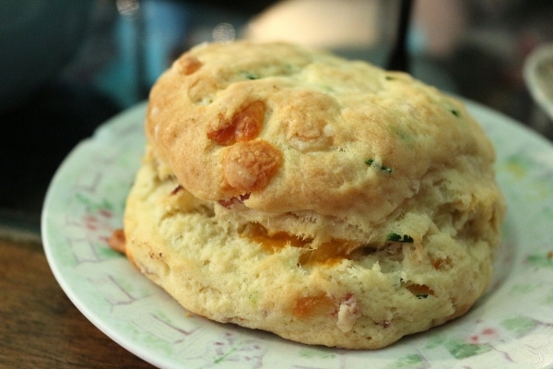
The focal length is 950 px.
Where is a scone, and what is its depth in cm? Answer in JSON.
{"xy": [312, 196], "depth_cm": 17.6}
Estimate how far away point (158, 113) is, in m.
0.20
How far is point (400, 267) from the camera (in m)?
0.18
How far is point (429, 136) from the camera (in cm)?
18.9
